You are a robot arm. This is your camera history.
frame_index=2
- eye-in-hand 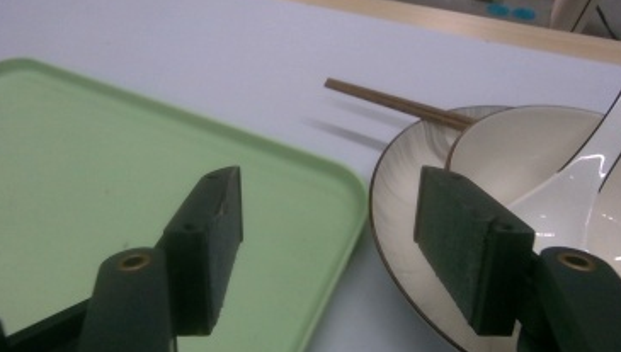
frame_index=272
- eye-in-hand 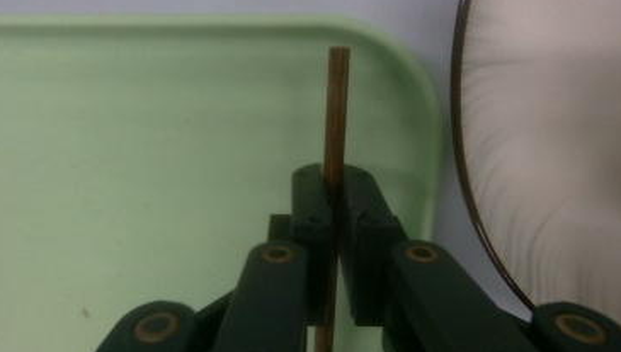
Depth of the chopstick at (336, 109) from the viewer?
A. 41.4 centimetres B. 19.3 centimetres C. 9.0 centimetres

C.

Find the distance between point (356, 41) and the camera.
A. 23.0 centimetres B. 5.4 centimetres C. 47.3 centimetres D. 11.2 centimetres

D.

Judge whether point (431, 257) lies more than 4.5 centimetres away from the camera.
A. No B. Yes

B.

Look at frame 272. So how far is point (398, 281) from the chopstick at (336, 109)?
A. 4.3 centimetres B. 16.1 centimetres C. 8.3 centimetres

A.

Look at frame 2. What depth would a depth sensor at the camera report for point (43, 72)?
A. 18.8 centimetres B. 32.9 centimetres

B.

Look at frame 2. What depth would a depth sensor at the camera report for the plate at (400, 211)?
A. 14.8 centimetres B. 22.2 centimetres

B.

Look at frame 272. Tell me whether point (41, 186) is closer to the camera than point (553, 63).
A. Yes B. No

B.

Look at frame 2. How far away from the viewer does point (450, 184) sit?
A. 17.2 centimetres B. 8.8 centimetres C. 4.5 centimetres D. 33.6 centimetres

B.

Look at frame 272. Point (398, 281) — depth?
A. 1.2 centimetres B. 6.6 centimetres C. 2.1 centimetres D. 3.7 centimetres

B.

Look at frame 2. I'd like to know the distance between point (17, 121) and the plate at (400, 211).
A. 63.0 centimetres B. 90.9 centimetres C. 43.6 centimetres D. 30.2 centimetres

D.

